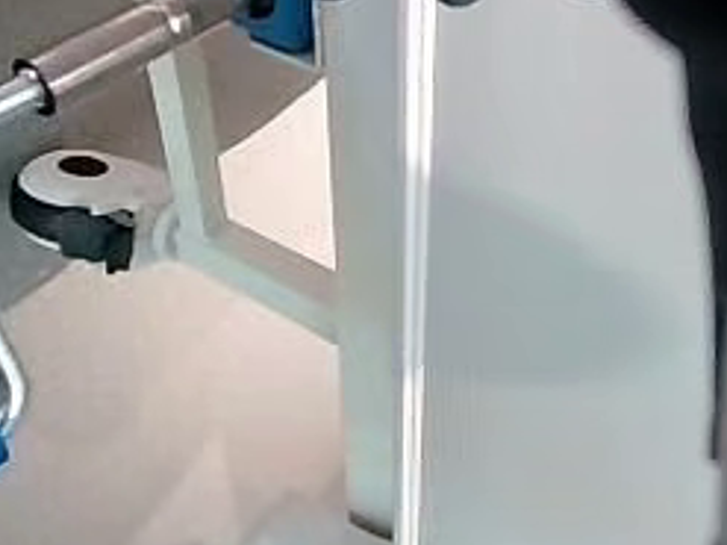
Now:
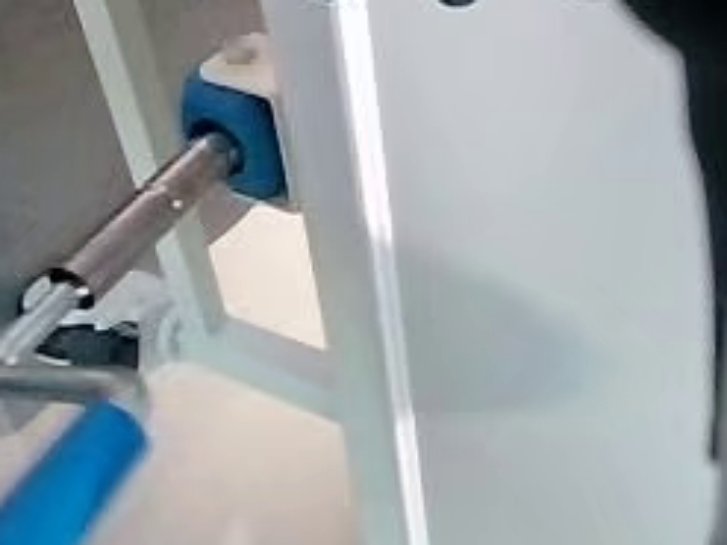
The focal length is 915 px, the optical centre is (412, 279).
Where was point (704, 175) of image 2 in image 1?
on the gripper
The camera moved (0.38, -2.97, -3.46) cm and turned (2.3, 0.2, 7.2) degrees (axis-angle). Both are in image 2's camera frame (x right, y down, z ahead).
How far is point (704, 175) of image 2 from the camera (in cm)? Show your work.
Same point in image 1: it moves with the camera, so can't triangulate
Depth by eye ≈ 6.6 cm
